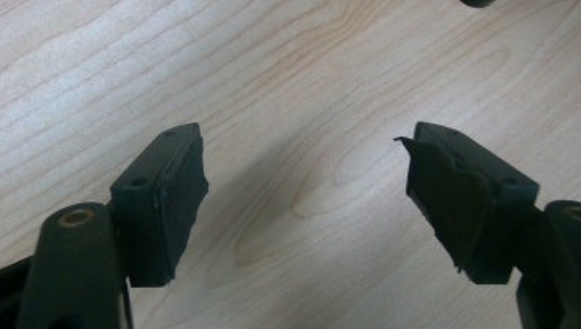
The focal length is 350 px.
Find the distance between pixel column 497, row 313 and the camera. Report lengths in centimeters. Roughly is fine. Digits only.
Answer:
16
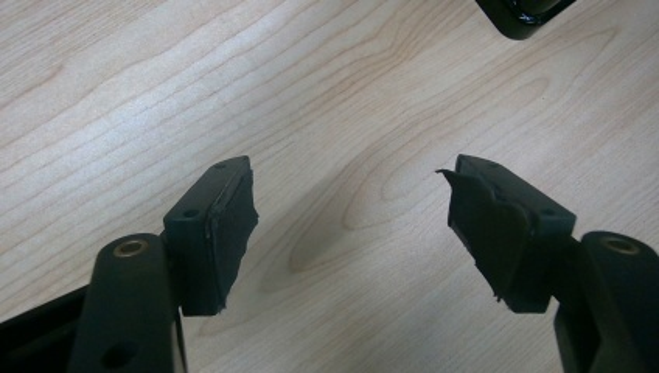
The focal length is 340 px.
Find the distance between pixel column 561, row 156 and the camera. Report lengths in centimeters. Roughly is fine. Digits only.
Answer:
17
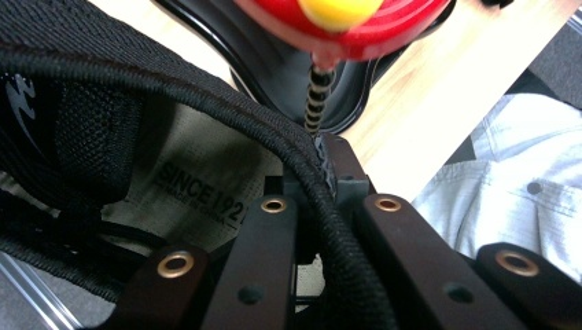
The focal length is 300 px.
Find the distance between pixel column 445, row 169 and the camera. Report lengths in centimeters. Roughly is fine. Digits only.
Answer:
48
